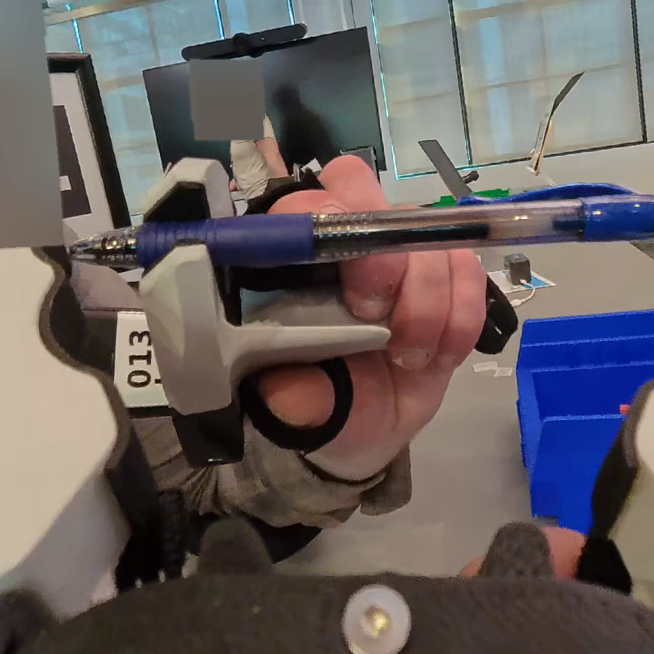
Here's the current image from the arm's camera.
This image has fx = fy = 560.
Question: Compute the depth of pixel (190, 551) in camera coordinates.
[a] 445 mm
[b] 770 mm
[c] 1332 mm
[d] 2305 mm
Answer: a

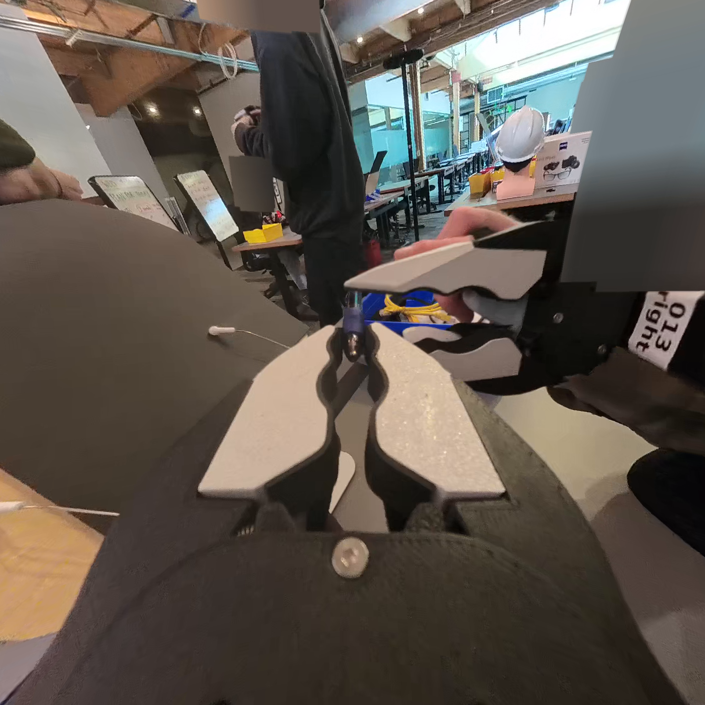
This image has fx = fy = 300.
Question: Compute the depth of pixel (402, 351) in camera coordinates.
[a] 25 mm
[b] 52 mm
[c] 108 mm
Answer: c

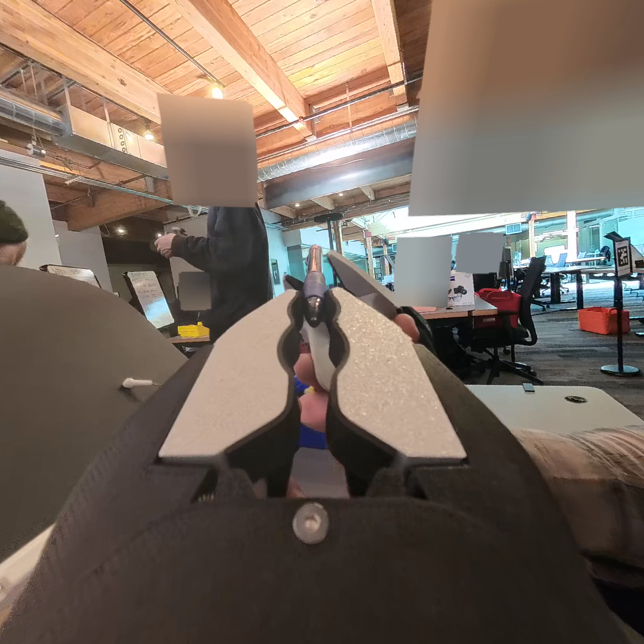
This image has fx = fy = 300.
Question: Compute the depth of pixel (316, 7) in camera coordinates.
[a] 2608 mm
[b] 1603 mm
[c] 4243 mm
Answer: a

